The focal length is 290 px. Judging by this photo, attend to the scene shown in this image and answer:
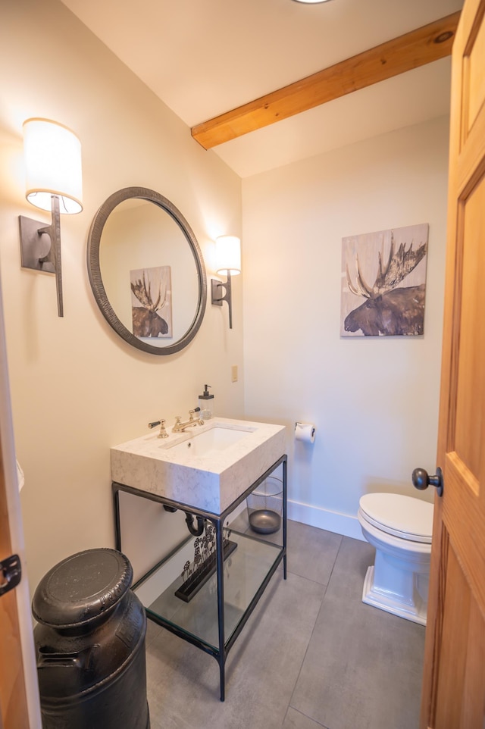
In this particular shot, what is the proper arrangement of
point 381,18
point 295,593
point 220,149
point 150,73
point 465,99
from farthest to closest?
point 220,149 > point 295,593 > point 150,73 > point 381,18 > point 465,99

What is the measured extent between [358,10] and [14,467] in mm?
1848

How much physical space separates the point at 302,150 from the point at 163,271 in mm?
1265

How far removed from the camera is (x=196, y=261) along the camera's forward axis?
1718mm

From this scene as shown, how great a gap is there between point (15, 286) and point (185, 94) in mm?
1298

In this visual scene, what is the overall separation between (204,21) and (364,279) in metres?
1.39

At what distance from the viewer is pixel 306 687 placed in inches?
44.0

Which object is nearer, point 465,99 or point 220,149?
point 465,99

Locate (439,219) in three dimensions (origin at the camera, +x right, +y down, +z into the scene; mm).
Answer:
(1107, -817, 1607)

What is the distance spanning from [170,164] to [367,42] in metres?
1.01

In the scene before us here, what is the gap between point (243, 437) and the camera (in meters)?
1.49

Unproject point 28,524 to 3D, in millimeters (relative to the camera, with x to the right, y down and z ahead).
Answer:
(-733, 549, 978)

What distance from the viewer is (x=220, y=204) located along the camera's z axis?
6.34 ft

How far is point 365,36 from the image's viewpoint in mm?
1188

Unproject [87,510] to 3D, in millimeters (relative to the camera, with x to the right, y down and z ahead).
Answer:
(-633, 596, 1166)

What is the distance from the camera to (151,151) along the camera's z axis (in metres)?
1.41

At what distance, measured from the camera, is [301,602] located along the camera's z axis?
1494 millimetres

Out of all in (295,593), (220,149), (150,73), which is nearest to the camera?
(150,73)

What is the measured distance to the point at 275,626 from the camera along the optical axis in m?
1.37

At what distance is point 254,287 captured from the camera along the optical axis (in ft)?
7.18

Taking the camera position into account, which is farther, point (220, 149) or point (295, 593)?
point (220, 149)

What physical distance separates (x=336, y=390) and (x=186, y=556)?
138 centimetres

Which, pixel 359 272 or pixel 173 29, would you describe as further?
pixel 359 272
